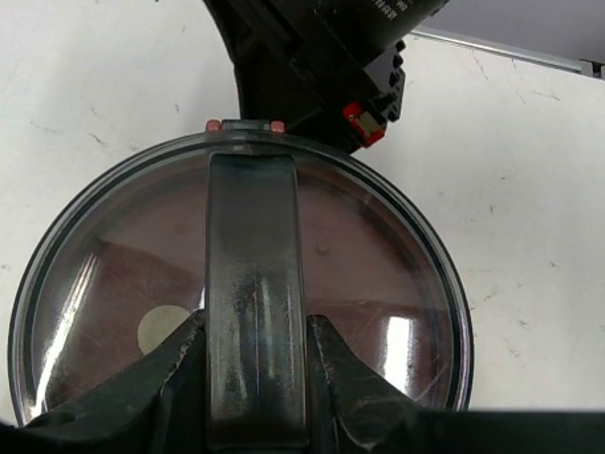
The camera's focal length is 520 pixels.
(1) Estimate how far from the lens the surface at (198, 101) is. In cm, please. Just the number.
Solution: 38.3
(2) Estimate how far from the lens the surface at (101, 126) is. In cm, please. Just the number.
Solution: 36.3
(3) Estimate how far from the lens the surface at (112, 244) is. In cm, please. Just the number.
Solution: 16.9
(4) Estimate how far from the lens the surface at (211, 132) is. In cm, please. Just the number.
Solution: 18.7
(5) Estimate how far from the lens the surface at (520, 264) is. In cm, please. Just the number.
Solution: 35.4
(6) Estimate how far from the lens the surface at (186, 352) is. In cm, please. Just the number.
Solution: 10.8
(7) What is the distance between the surface at (101, 126) and the surface at (198, 101), measured point to point, in cm? Just the number.
Solution: 7.1
(8) Estimate the distance that separates the surface at (520, 264) and the surface at (125, 276). In cm, please. Just the number.
Solution: 27.8
